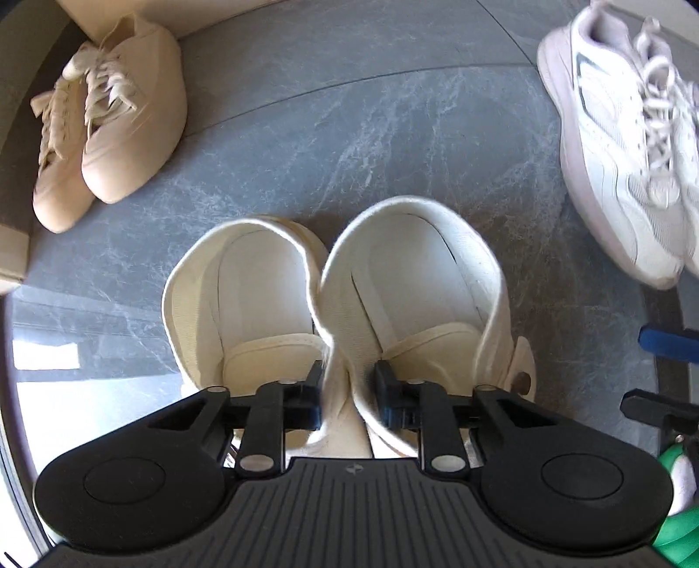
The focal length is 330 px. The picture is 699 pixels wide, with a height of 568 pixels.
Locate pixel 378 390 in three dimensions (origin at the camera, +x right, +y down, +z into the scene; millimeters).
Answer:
(9, 36, 114)

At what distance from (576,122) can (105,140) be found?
376 millimetres

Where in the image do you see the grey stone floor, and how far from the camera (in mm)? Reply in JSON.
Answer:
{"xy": [350, 109], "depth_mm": 235}

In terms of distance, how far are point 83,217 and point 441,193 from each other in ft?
1.13

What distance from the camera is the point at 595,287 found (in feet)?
0.64

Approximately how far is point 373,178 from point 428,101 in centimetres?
8.9

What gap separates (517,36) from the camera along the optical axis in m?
0.24

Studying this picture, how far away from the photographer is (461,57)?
0.781ft

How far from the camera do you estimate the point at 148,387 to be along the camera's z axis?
21.4cm

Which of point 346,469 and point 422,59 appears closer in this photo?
point 346,469

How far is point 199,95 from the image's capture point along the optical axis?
25.7cm

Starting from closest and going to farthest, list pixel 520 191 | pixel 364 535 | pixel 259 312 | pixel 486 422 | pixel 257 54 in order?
pixel 364 535 < pixel 486 422 < pixel 259 312 < pixel 520 191 < pixel 257 54

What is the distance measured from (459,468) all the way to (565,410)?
0.19 meters

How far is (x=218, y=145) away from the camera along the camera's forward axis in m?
0.24

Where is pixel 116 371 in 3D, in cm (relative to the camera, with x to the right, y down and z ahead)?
(-20.1, 6.8, 21.9)

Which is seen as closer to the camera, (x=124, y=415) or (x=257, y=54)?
(x=124, y=415)

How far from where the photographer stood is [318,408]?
0.10 metres

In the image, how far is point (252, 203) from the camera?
0.23 meters
